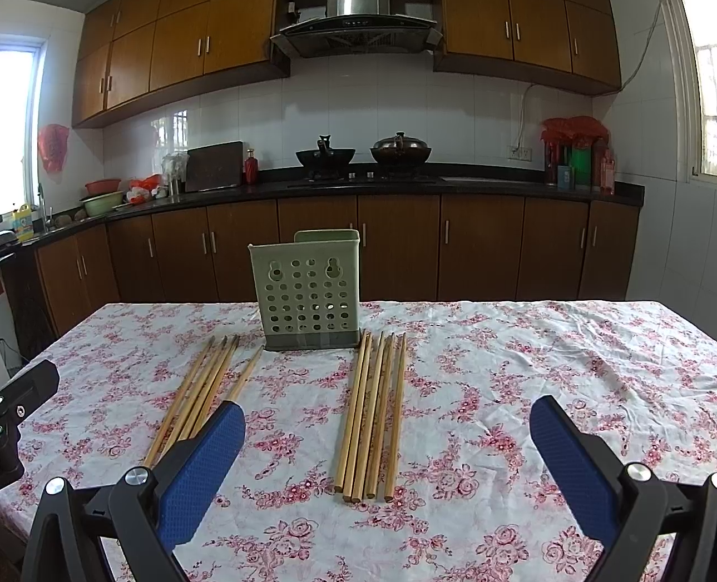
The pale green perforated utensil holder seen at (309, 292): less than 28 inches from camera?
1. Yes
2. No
1
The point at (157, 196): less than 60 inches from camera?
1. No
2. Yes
1
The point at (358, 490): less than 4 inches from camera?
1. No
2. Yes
1
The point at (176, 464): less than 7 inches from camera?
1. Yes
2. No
1
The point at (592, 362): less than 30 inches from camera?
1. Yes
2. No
1
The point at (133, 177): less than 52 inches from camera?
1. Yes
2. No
2
